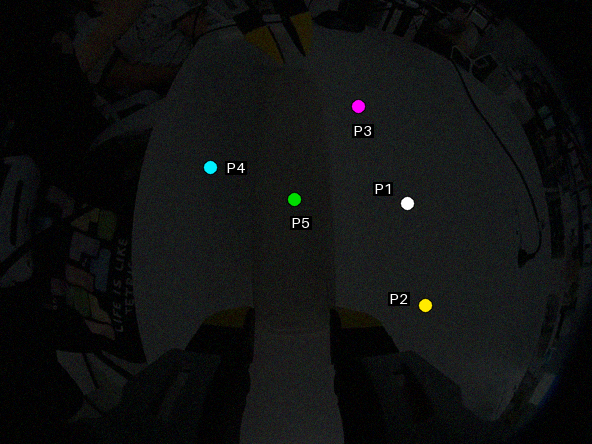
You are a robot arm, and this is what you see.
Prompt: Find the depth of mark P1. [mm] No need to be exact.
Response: 169

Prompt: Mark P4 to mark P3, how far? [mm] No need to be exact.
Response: 175

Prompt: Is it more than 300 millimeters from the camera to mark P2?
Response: no

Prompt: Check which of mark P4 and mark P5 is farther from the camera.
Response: mark P4

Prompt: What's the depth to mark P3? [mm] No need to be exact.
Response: 188

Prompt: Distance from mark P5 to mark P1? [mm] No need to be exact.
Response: 119

